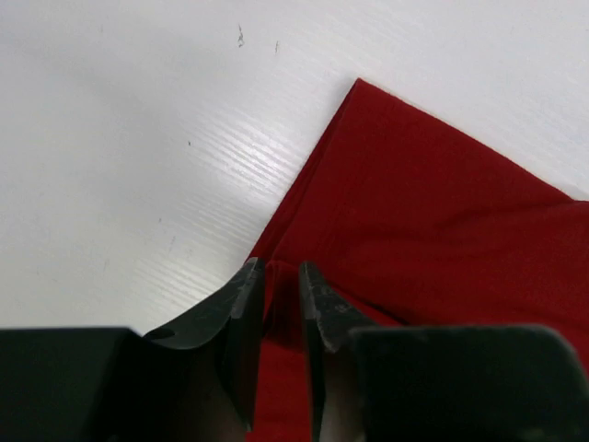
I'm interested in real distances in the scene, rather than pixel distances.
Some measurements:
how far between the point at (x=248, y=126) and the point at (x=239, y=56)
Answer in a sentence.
Measured point to point, the point at (x=248, y=126) and the point at (x=239, y=56) are 3.6 centimeters apart.
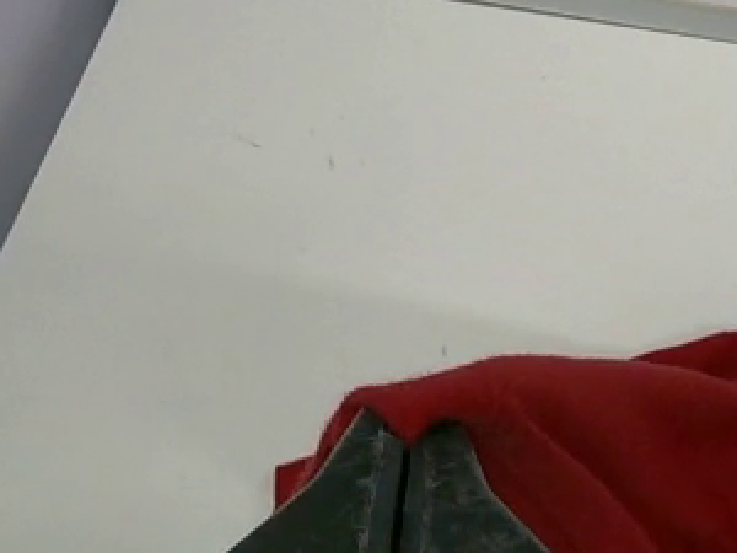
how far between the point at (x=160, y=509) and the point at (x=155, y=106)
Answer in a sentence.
Measured point to point, the point at (x=160, y=509) and the point at (x=155, y=106) are 26.1 centimeters apart.
